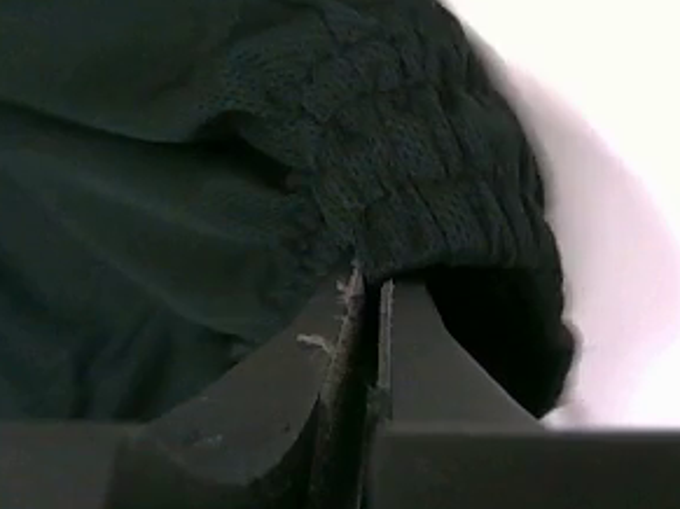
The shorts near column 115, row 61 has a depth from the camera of 9.9 in.
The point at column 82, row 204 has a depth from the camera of 10.8 in.
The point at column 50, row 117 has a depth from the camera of 10.8 in.
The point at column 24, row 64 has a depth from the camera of 10.4 in.
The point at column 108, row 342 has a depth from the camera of 12.4 in.
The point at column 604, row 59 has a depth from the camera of 11.3 in.
